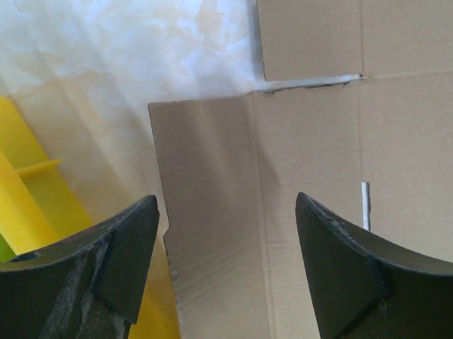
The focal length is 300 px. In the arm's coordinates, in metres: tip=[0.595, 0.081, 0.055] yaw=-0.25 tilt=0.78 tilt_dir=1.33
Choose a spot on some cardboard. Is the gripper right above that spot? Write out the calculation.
Cardboard: at (394, 130)
Where the gripper would land: (228, 191)
Error right in the picture ≈ 0.098 m
Error up in the picture ≈ 0.037 m
Picture right, in the arm's axes = (cos(yaw), sin(yaw)) = (cos(-0.25), sin(-0.25)) = (0.969, -0.247)
Picture up, in the arm's axes = (-sin(yaw), cos(yaw)) = (0.247, 0.969)
Move = error right × picture right + error up × picture up = 0.098 × (0.969, -0.247) + 0.037 × (0.247, 0.969) = (0.104, 0.012) m
Target = tip + move = (0.595, 0.081) + (0.104, 0.012) = (0.699, 0.093) m
Distance to move = √(0.104² + 0.012²) = 0.105 m
Lined up (within 0.02 m)? 0.105 ≥ 0.02, so no
